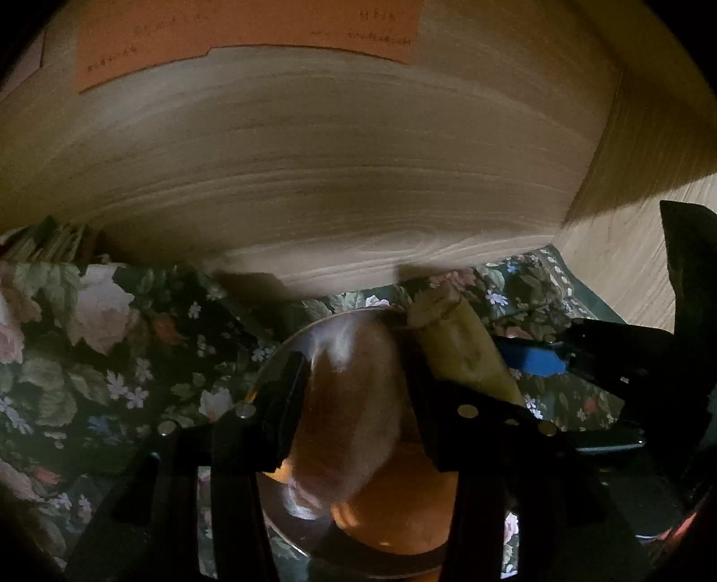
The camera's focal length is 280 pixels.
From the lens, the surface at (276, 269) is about 210 millimetres away.
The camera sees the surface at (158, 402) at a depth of 118 millimetres.
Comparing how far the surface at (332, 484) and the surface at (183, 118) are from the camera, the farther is the surface at (183, 118).
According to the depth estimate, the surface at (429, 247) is 259 millimetres from the camera.
